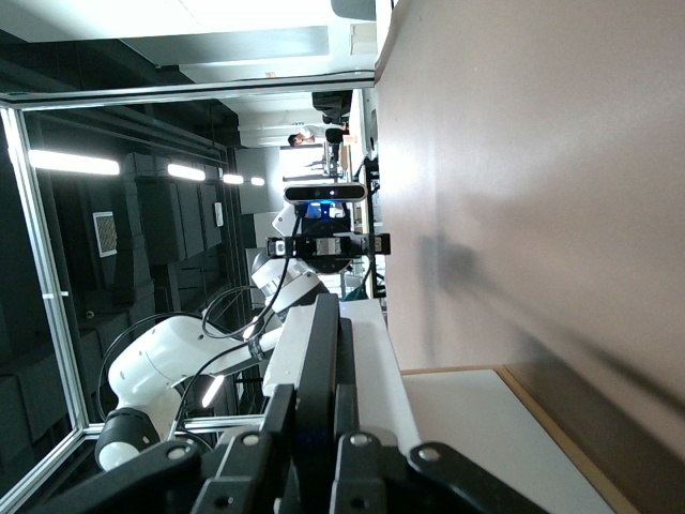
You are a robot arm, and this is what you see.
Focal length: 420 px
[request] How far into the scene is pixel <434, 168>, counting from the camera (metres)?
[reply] 0.664m, roughly.
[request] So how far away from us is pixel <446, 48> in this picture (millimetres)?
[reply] Its depth is about 556mm.
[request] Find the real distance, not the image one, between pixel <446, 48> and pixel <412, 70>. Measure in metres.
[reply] About 0.238m, straight-line.
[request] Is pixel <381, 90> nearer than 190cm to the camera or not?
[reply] Yes.
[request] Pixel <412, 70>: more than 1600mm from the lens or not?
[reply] No.
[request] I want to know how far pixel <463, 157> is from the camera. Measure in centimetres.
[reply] Looks like 51.1cm.
